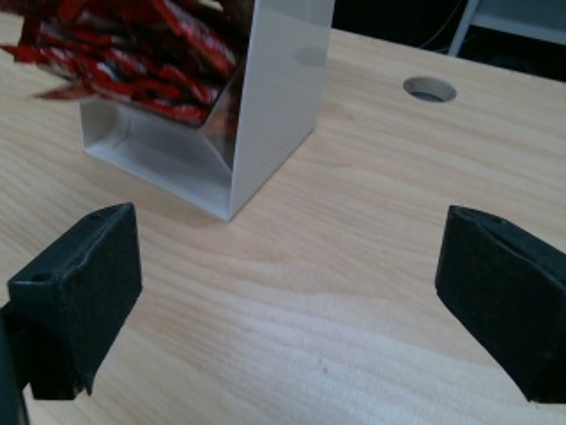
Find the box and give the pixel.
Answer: (280, 105)
